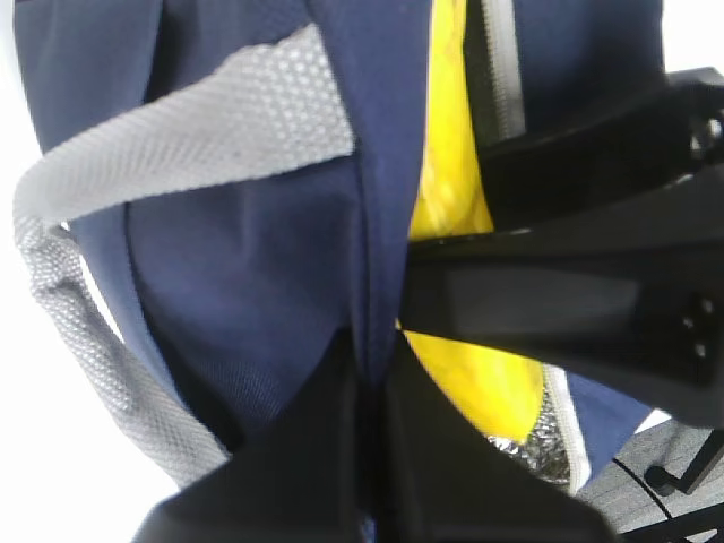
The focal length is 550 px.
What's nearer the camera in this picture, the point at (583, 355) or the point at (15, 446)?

Looks like the point at (583, 355).

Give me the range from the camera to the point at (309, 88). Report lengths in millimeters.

Maybe 86 mm.

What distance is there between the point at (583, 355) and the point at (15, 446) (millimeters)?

roughly 349 mm

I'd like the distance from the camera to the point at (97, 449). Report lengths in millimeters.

Maybe 349 mm.

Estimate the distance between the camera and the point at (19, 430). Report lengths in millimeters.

Maybe 336 mm.

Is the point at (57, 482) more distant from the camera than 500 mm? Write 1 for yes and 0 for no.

0

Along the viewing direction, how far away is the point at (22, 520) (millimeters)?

345 mm or so.

